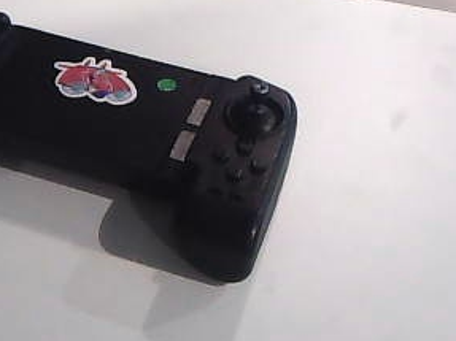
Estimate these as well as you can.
How long is the red cartoon sticker @ column 104, row 83 in reality? Report lengths in centimeters. Digits only. Answer: 4
